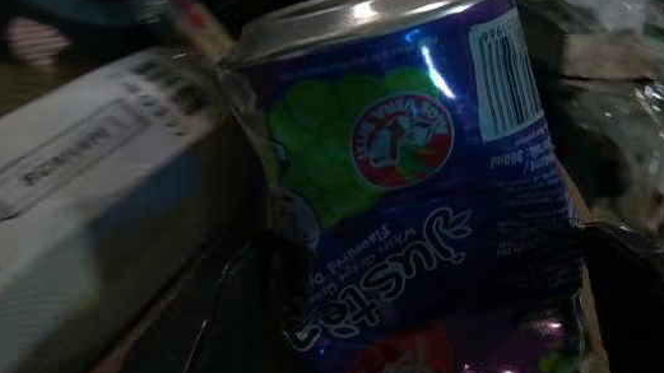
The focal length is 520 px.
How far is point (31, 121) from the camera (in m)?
0.09
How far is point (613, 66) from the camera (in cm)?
17.9
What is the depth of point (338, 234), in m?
0.09
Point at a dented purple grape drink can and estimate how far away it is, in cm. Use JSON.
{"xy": [386, 101], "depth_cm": 8.4}
